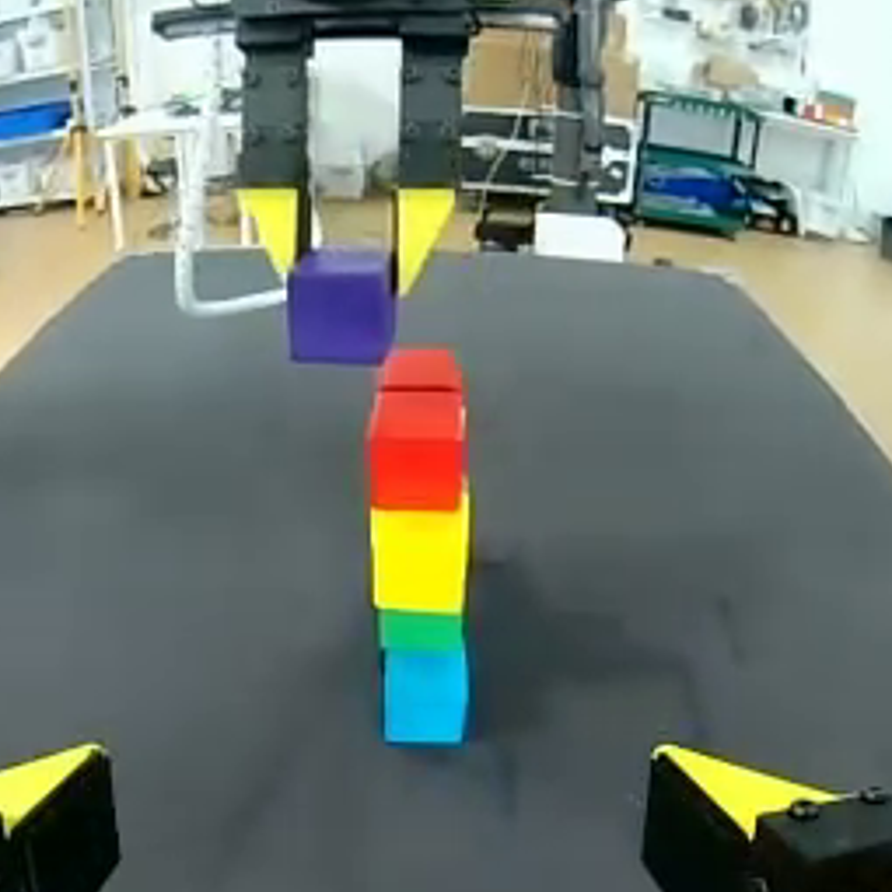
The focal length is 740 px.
**Is the purple cube located at [341, 288] narrow enough to be grasped by fingers that can open only to 2 cm? Answer yes or no.**
no

**In the camera's frame, what displacement brings the purple cube located at [341, 288] to where the yellow cube located at [421, 550] is? Give left/right, up/down and forward/back. (Unit: cm) Roughly is fine. Positive means right and down and forward.**
[2, 8, 2]

**I'm curious, is the red cube located at [411, 421] wider than 1.9 cm? Answer yes or no.**
yes

**To move the yellow cube located at [421, 550] onto the spot where the red cube located at [411, 421] is, which way and how far in camera left/right, up/down and forward/back? (Unit: cm) Roughly is fine. Positive means right and down and forward.**
[0, -4, 0]

